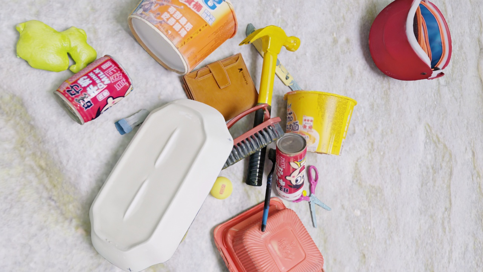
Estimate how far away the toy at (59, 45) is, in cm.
50.4
